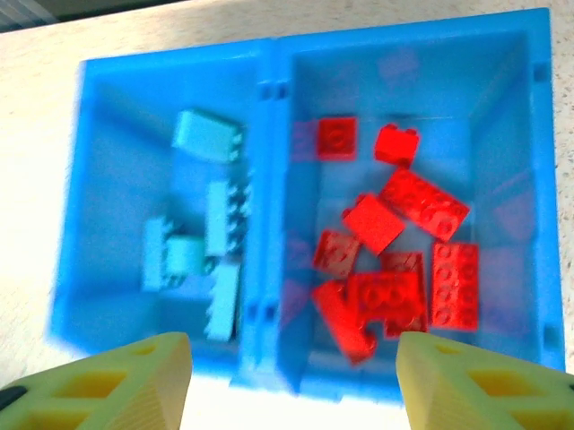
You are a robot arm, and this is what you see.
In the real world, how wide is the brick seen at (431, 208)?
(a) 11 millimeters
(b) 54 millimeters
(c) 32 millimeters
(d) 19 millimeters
(c) 32 millimeters

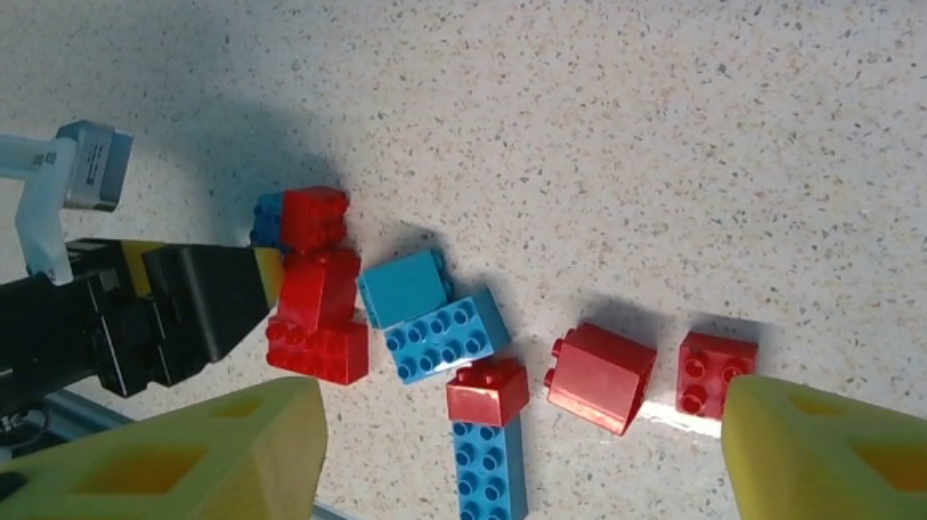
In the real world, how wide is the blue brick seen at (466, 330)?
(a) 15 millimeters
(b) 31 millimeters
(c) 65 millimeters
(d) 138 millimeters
(b) 31 millimeters

